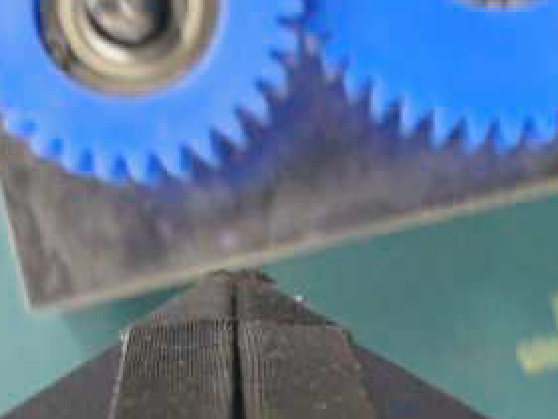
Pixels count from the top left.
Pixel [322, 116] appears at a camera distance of 11.0 inches.
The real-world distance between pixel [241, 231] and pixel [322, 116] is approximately 1.2 inches.
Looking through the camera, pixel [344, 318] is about 11.9 inches away.
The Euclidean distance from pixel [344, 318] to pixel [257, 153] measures 1.9 inches.
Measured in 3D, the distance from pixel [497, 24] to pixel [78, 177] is 3.9 inches.
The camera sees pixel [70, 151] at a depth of 9.3 inches.
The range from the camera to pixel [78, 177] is 11.1 inches.
